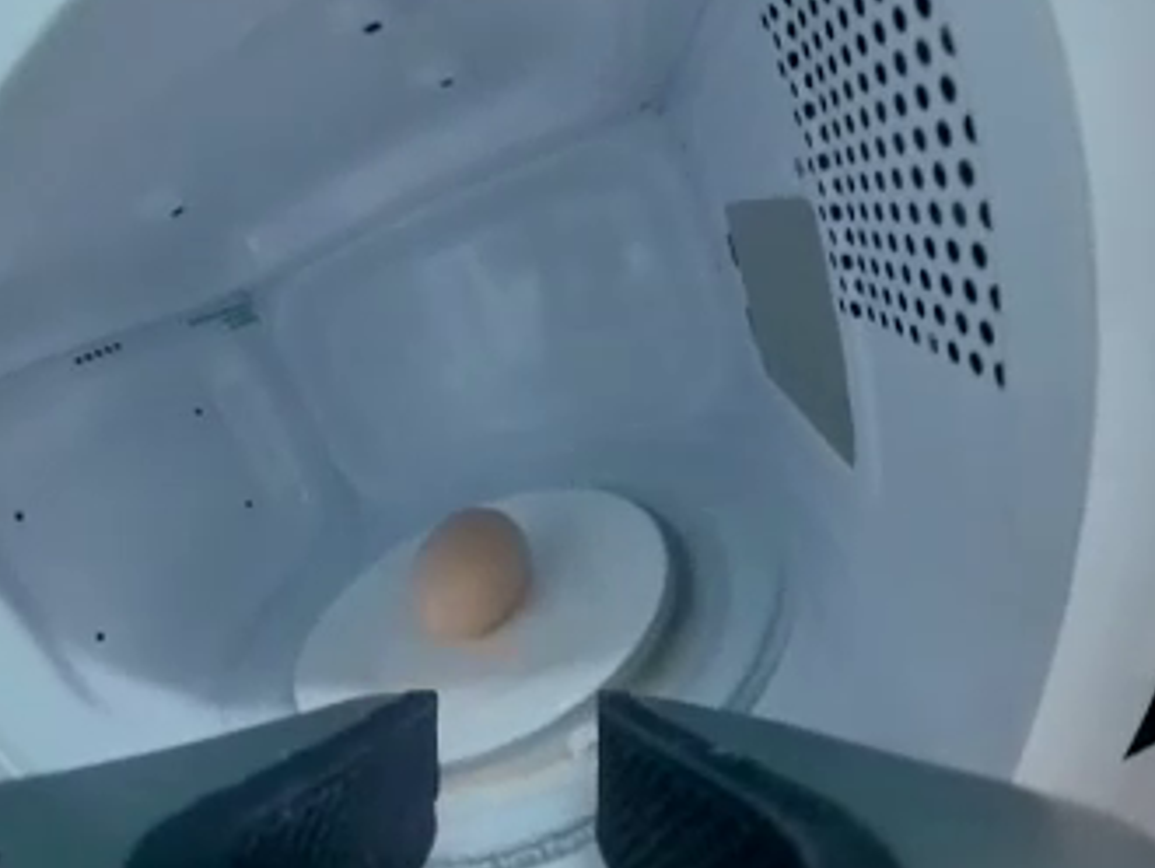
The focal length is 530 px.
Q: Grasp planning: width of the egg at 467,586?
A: 40 millimetres
